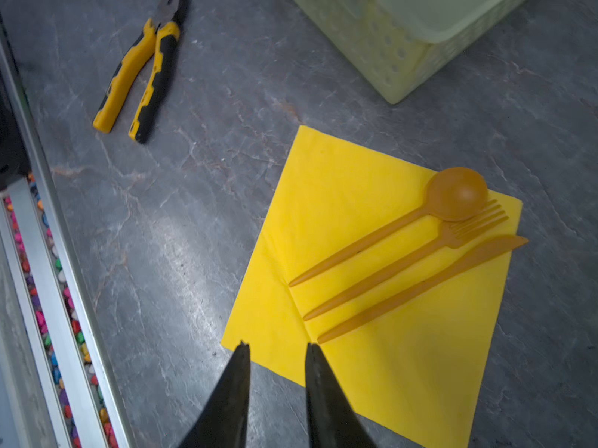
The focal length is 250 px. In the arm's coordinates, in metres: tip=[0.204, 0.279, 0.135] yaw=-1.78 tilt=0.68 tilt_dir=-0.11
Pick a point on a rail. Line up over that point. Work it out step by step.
Rail: pixel (45, 240)
Going straight down, the gripper lands at: (285, 310)
Offset right in the image ~ -0.237 m
Offset up in the image ~ 0.060 m
Image right, in the arm's axes = (cos(yaw), sin(yaw)) = (cos(-1.78), sin(-1.78)) = (-0.208, -0.978)
Image up, in the arm's axes = (-sin(yaw), cos(yaw)) = (0.978, -0.208)
Move = offset right * image right + offset up * image up = -0.237 * (-0.208, -0.978) + 0.060 * (0.978, -0.208) = (0.108, 0.219) m
Target = tip + move = (0.204, 0.279) + (0.108, 0.219) = (0.312, 0.498) m
Length of the move = sqrt(0.108**2 + 0.219**2) = 0.244 m
Lined up already (within 0.02 m)? 0.244 >= 0.02, so no
